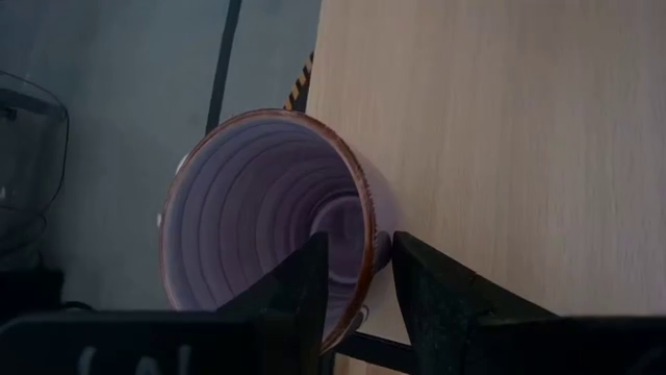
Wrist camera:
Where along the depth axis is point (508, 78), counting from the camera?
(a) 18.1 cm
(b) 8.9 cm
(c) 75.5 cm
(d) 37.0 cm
a
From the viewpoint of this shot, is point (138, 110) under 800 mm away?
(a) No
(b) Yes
a
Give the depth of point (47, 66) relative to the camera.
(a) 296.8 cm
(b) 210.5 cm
b
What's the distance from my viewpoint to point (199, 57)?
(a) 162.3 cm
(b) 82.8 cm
a
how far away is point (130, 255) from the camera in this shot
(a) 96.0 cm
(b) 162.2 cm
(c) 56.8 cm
b
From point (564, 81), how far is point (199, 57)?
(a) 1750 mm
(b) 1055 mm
a
